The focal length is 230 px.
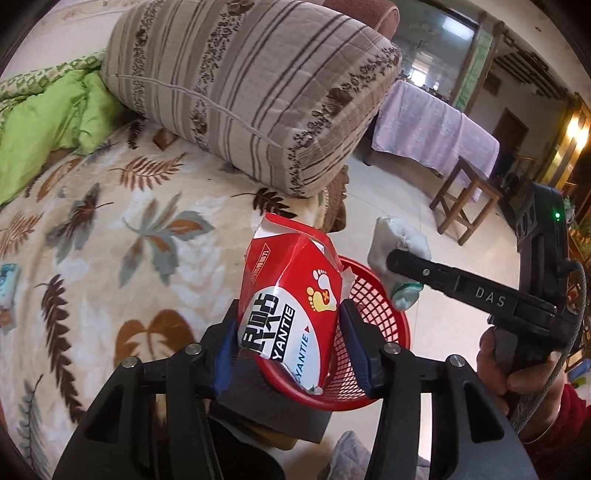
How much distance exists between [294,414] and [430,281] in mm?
322

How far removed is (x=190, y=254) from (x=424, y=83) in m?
3.701

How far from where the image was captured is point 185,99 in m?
0.356

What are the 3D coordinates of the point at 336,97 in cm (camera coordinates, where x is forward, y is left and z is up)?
(25.5, -5.7, 20.1)

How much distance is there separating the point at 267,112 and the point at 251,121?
3.4 cm

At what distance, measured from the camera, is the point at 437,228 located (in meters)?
1.332

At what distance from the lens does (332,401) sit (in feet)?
0.610

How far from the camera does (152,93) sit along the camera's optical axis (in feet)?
1.210

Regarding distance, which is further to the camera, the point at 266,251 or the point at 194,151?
the point at 194,151

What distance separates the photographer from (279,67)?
0.833 feet

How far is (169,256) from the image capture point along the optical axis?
0.861ft

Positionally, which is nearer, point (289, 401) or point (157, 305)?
point (157, 305)

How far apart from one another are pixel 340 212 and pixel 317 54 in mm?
436

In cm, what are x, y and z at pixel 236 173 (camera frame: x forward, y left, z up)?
(41.4, 11.2, 14.0)

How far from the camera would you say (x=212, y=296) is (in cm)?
25.2

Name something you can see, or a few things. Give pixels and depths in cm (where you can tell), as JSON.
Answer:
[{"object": "large striped bolster", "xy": [259, 92], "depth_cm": 28.2}, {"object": "green quilt", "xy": [41, 126]}, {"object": "lilac cloth", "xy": [432, 129], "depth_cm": 126.9}, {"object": "wooden stool", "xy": [465, 192], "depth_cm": 108.8}, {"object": "leaf-printed blanket", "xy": [129, 229], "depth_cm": 27.3}, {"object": "red basket", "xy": [390, 317], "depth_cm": 29.4}]

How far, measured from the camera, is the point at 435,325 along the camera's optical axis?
79.8 centimetres

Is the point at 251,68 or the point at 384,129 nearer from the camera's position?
the point at 251,68
